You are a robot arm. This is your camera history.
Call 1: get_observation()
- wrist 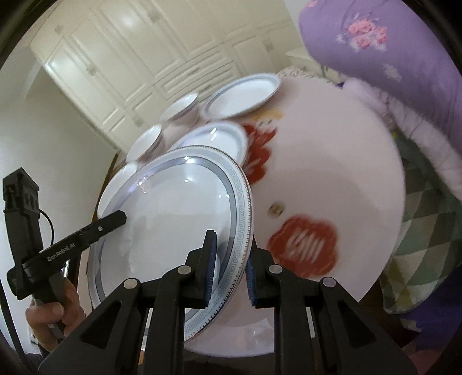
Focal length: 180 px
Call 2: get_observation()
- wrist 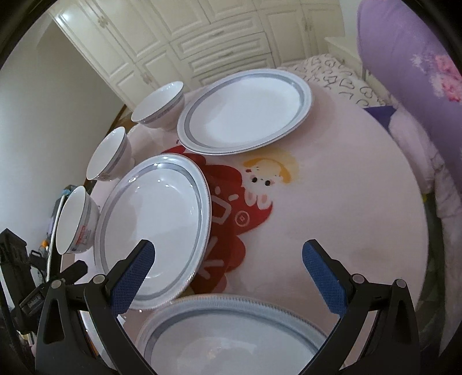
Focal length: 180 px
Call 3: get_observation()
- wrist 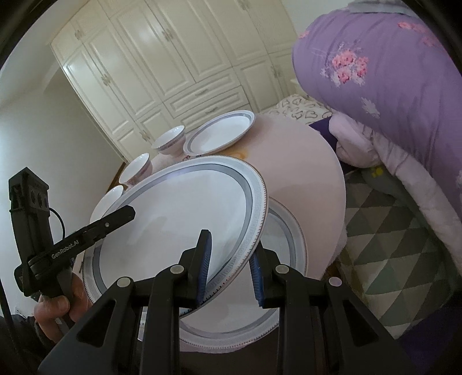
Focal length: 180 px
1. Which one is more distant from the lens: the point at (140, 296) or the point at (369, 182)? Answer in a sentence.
It would be the point at (369, 182).
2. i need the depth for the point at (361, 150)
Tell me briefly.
Looks like 38.8 centimetres.
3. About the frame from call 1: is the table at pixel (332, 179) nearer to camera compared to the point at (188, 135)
yes
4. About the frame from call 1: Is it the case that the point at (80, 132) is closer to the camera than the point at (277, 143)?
no
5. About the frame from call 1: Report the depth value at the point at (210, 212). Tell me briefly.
Somewhere near 14.8 centimetres.
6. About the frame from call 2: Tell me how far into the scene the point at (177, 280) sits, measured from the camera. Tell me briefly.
Roughly 15.2 centimetres.
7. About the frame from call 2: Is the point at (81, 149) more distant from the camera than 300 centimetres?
no
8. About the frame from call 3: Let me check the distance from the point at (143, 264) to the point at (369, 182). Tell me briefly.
Somewhere around 65.3 centimetres.
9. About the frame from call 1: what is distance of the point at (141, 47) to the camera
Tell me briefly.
108.8 centimetres or so.
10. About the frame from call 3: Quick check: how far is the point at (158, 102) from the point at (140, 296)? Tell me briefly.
About 189.9 centimetres, straight-line.
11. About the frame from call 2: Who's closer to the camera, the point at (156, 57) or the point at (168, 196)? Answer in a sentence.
It looks like the point at (168, 196) is nearer.
